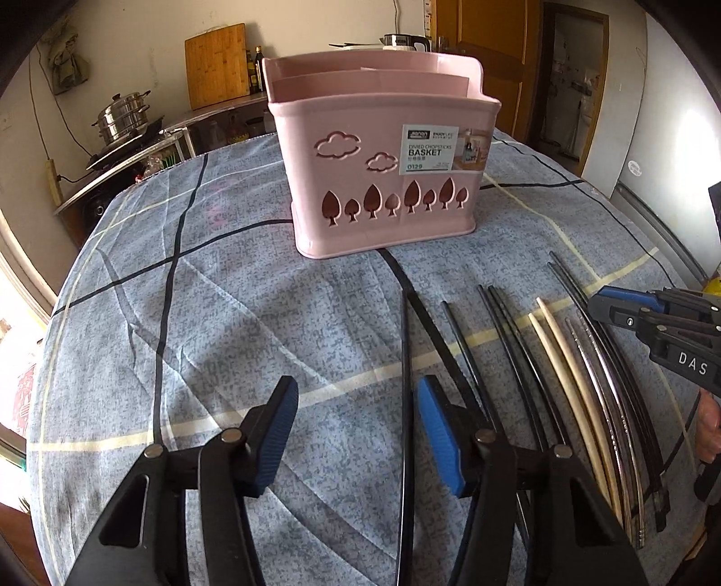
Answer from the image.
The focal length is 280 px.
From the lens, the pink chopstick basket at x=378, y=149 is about 14cm away.
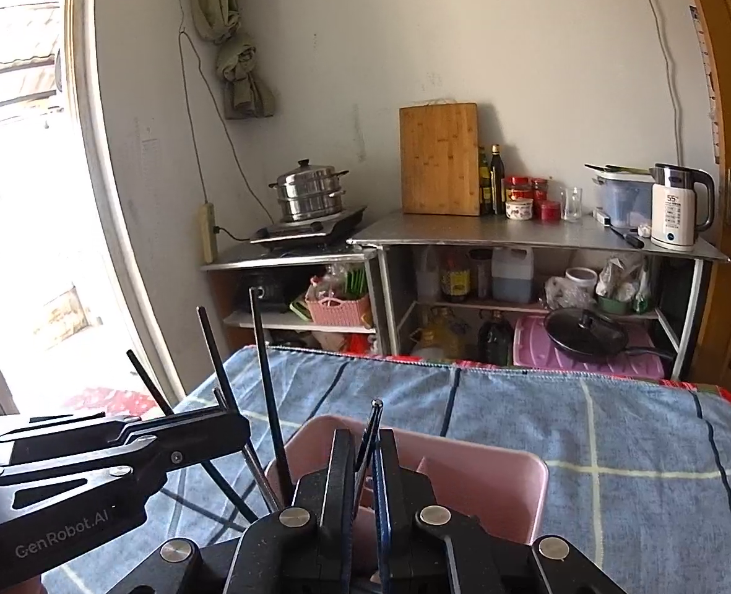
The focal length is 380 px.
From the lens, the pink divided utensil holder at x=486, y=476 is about 19cm away.
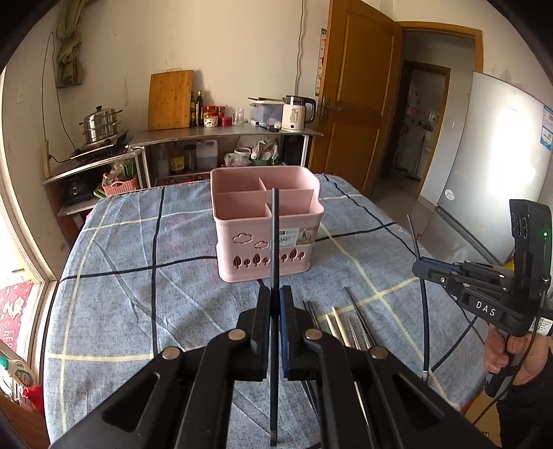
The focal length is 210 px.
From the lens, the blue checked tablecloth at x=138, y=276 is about 28cm away.
